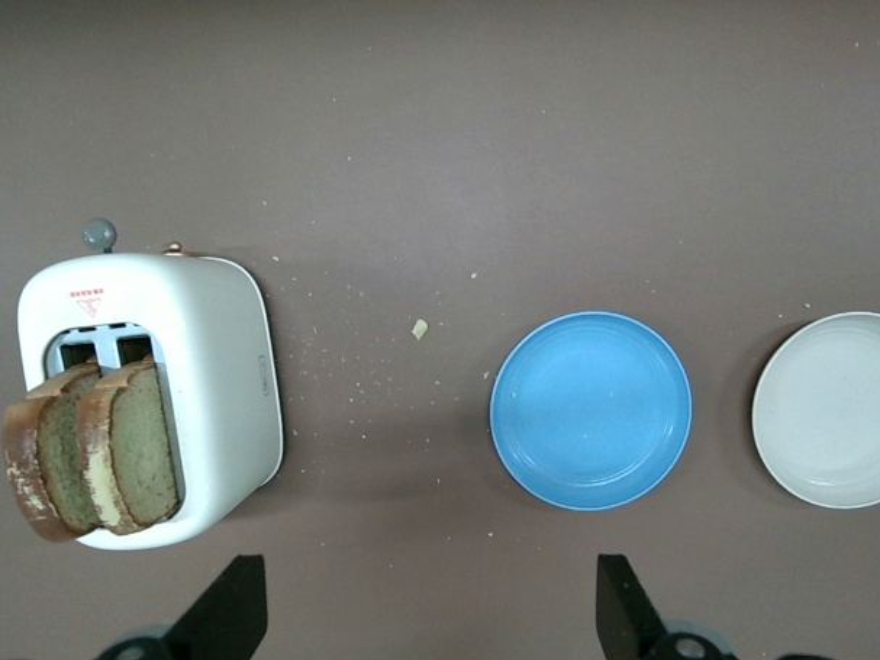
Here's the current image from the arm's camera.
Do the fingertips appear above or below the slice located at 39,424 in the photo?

Below.

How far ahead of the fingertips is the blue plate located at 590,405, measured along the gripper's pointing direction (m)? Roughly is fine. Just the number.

0.40

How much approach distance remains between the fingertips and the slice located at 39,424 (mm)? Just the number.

180

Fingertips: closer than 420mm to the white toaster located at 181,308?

Yep.

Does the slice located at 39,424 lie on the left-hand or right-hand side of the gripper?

left

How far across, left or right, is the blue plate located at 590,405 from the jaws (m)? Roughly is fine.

right: 0.13

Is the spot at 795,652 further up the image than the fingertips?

Nope.

